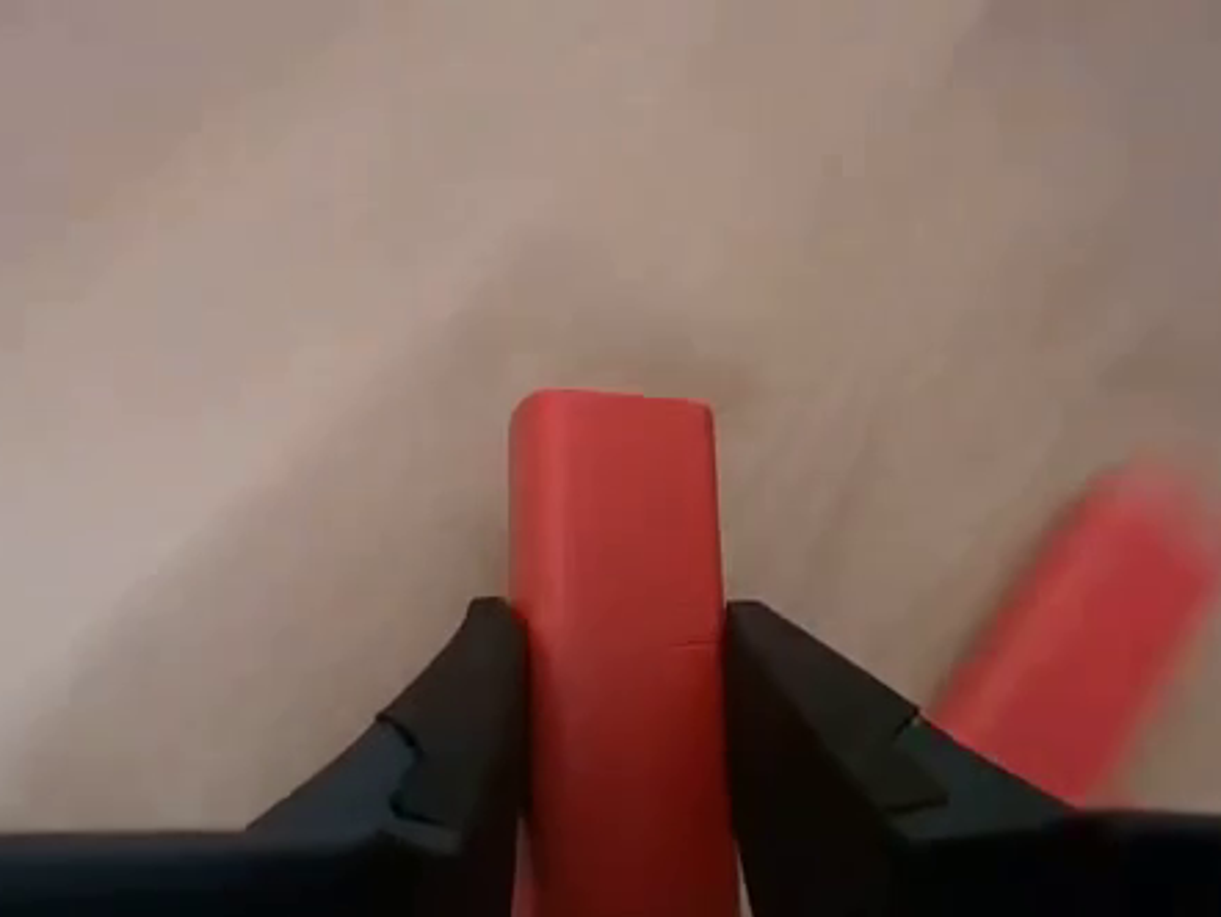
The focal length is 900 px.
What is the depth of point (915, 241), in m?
0.169
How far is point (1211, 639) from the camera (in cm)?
15.9
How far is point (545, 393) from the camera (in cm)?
9.9
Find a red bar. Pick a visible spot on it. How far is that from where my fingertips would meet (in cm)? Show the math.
Where the fingertips would meet: at (601, 662), depth ≈ 11.0 cm
Red bar: at (1053, 691), depth ≈ 15.1 cm
Ahead = object depth − fingertip depth = 15.1 − 11.0 = 4.1 cm
Right of the fingertips ≈ 8.1 cm
Down from the fingertips ≈ 1.3 cm
Straight-line distance = √(ahead² + right² + down²) = √(4.1² + 8.1² + 1.3²) = 9.2 cm
